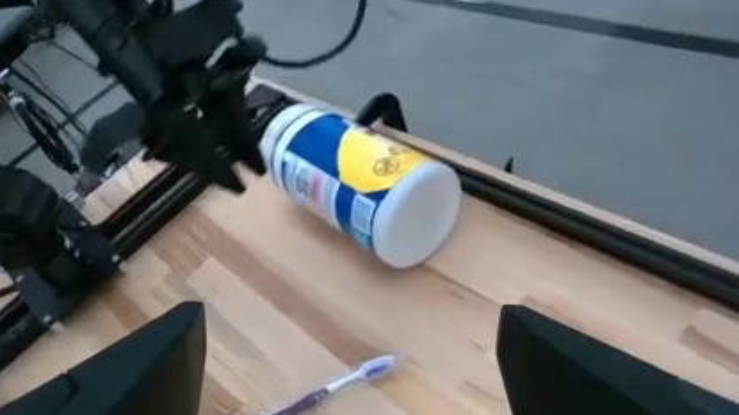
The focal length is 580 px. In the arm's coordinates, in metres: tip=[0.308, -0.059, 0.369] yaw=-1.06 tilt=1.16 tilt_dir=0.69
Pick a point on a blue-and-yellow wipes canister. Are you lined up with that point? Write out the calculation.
Blue-and-yellow wipes canister: pixel (367, 180)
Going straight down, the gripper lands: below the picture
Error right in the picture ~ -0.048 m
Error up in the picture ~ 0.346 m
Picture right, in the arm's axes = (cos(yaw), sin(yaw)) = (cos(-1.06), sin(-1.06)) = (0.489, -0.872)
Picture up, in the arm's axes = (-sin(yaw), cos(yaw)) = (0.872, 0.489)
Move = error right * picture right + error up * picture up = -0.048 * (0.489, -0.872) + 0.346 * (0.872, 0.489) = (0.278, 0.211) m
Target = tip + move = (0.308, -0.059) + (0.278, 0.211) = (0.586, 0.152) m
Distance to move = sqrt(0.278**2 + 0.211**2) = 0.349 m
Lined up (within 0.02 m)? 0.349 >= 0.02, so no
